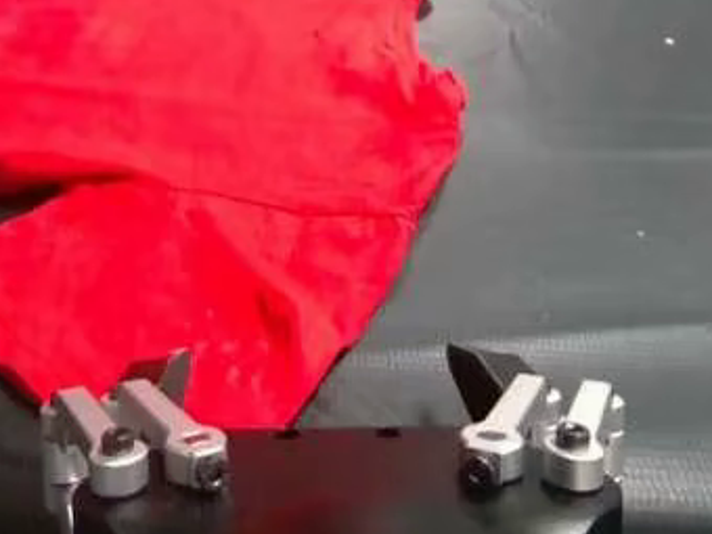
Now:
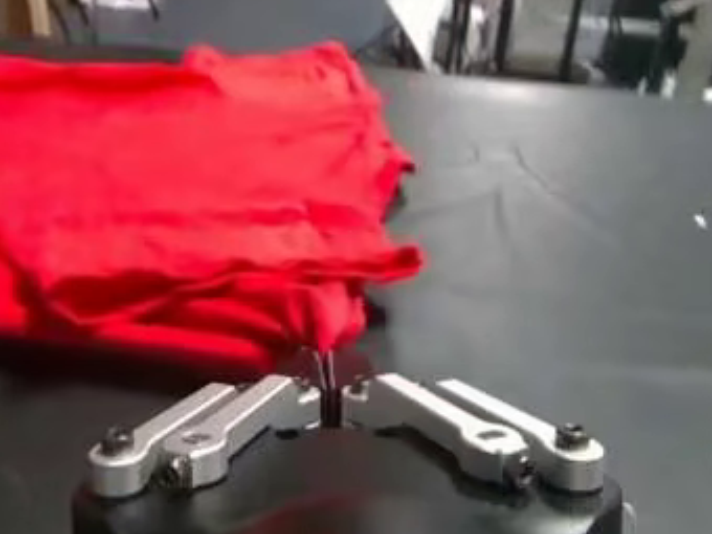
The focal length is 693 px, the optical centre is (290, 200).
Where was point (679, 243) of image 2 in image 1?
[653, 58]
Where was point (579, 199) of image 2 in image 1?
[570, 29]
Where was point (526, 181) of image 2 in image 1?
[526, 16]
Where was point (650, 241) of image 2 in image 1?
[629, 59]
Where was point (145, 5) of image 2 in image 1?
out of view
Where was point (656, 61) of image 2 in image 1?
out of view
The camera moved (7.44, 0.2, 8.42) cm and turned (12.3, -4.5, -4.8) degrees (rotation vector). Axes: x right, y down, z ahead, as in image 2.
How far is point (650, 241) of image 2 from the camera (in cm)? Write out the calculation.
Same point in image 1: (629, 59)
Lens distortion: small
Corrected for the turn = (629, 59) rotated by (-12.3, 4.5, 4.8) degrees = (698, 239)
Parallax in x = 698 − 650 = 48 px
Pixels from centre = 698 − 290 = 408 px
Depth = (focal length × move right − pixels from centre × move ahead) ÷ parallax = (693 × 7.44 − 408 × 8.42) ÷ 48 = (5155.92 − 3435.36) ÷ 48 = 1720.56 ÷ 48 = 35.8 cm
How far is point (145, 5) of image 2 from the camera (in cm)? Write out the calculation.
Same point in image 1: out of view, so can't triangulate
Estimated depth ≈ 458.1 cm
